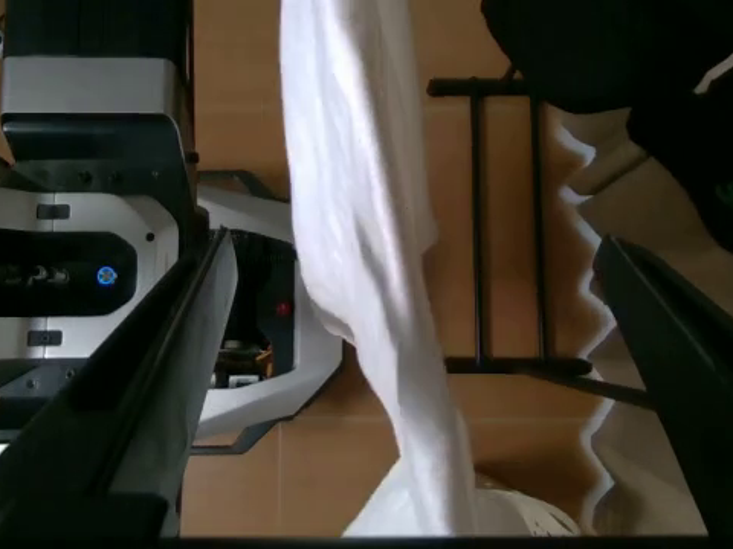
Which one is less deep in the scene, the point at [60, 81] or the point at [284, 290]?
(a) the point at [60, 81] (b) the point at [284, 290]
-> a
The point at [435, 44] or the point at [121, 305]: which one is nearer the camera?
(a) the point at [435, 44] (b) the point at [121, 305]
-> b
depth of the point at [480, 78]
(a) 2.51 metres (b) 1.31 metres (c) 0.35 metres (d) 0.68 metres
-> b
